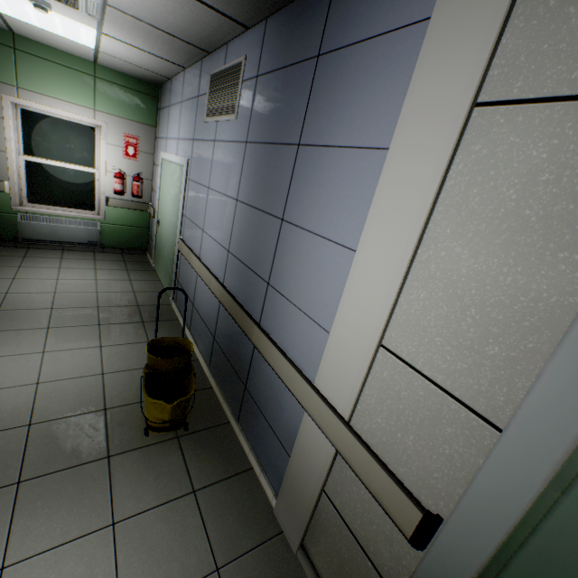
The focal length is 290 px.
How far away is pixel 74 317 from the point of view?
3701mm

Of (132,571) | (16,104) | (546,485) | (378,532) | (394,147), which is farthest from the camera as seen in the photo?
(16,104)

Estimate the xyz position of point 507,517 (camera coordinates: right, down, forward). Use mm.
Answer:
(705, 740, 934)

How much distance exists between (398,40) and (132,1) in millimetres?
2499

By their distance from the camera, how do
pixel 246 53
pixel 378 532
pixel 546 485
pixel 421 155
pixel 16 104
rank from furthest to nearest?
pixel 16 104 → pixel 246 53 → pixel 378 532 → pixel 421 155 → pixel 546 485

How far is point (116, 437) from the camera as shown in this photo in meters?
2.34

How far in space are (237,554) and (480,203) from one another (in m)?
2.34

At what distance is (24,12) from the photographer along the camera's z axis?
329 centimetres

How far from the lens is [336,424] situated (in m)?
1.52

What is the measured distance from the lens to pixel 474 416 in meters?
1.03

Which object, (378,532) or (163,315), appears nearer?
(378,532)

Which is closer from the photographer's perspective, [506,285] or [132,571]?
[506,285]

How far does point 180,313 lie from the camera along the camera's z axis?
4203 millimetres

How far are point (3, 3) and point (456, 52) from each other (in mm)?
4884

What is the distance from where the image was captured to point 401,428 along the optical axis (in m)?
1.27

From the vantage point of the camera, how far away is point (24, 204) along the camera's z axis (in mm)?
5152

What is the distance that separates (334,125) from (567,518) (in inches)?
71.9

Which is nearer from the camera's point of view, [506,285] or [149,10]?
[506,285]

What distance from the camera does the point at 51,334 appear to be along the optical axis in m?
3.30

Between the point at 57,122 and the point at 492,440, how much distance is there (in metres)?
7.06

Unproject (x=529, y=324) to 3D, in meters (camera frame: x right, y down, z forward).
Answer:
(0.75, 0.11, 0.90)

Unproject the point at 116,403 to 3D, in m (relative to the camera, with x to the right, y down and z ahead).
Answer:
(-1.58, 1.04, 2.64)

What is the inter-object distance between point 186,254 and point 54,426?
87.2 inches
